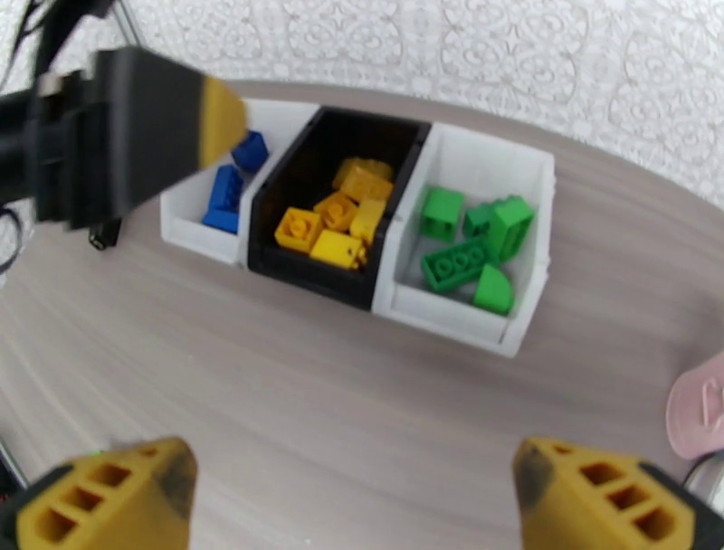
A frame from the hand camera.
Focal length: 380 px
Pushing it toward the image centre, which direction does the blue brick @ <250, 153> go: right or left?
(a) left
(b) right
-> b
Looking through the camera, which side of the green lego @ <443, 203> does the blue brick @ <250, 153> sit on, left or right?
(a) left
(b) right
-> a
